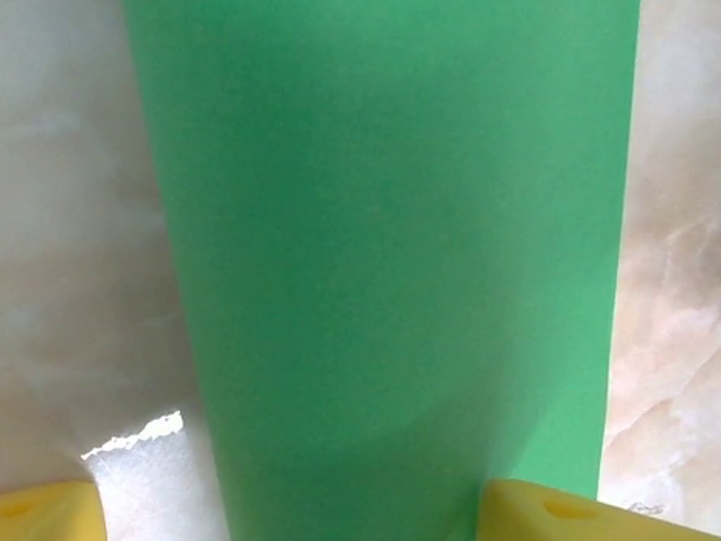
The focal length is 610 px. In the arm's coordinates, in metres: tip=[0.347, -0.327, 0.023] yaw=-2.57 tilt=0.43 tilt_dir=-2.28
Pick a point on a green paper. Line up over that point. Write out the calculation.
Green paper: pixel (387, 86)
Spot straight below the gripper: (287, 505)
Offset right in the picture ~ 0.012 m
Offset up in the picture ~ 0.061 m
Picture right, in the arm's axes = (cos(yaw), sin(yaw)) = (cos(-2.57), sin(-2.57)) = (-0.841, -0.541)
Picture up, in the arm's axes = (-sin(yaw), cos(yaw)) = (0.541, -0.841)
Move = offset right * picture right + offset up * picture up = 0.012 * (-0.841, -0.541) + 0.061 * (0.541, -0.841) = (0.023, -0.058) m
Target = tip + move = (0.347, -0.327) + (0.023, -0.058) = (0.370, -0.385) m
Length of the move = sqrt(0.023**2 + (-0.058)**2) = 0.062 m
Already lined up (within 0.02 m)? 0.062 >= 0.02, so no
